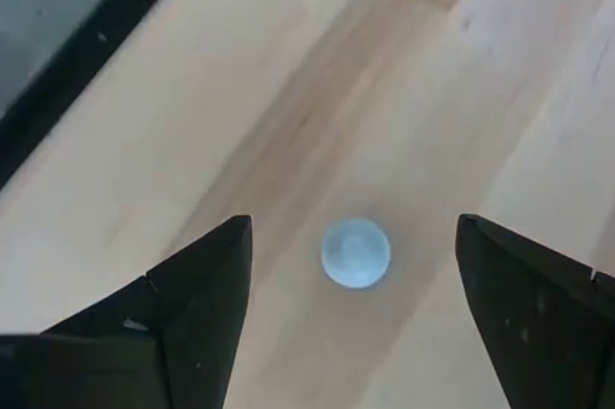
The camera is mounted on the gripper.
(1) how should the end effector move to reach the white-capped bottle, relative to itself
Solution: Left: 0.002 meters, then down: 0.004 meters, then forward: 0.001 meters.
